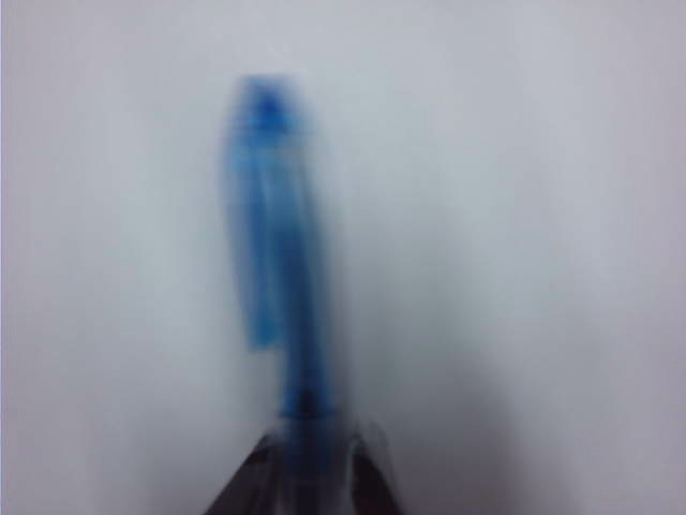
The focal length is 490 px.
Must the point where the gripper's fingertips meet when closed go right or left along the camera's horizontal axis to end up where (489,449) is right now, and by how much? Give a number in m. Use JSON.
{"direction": "right", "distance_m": 0.039}

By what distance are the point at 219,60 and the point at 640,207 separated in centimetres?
9.5

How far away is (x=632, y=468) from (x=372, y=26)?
110mm

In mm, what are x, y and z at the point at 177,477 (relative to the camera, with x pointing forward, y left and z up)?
(108, 38, -49)

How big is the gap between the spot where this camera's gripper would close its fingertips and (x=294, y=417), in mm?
8

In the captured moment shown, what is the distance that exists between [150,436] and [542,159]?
10.4 cm

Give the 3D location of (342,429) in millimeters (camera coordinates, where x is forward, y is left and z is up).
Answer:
(103, 1, -37)

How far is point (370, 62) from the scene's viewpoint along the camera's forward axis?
0.344 feet

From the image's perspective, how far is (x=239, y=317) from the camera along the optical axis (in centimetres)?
10.5

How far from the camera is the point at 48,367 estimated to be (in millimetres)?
108

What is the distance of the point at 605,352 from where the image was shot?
0.10 meters

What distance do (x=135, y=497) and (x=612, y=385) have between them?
0.350ft

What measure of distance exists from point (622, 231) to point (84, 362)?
0.12m

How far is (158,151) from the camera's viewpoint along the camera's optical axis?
0.11 m

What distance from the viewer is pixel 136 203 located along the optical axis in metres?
0.11

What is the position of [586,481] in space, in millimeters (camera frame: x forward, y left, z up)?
(106, -51, -49)

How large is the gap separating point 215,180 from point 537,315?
0.248ft

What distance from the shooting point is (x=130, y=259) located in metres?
0.11

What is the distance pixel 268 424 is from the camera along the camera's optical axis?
0.10 m

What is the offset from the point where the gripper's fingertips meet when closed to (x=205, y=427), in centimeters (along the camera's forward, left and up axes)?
(1.1, 2.3, 0.0)

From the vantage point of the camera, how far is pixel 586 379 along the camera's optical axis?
10.5cm
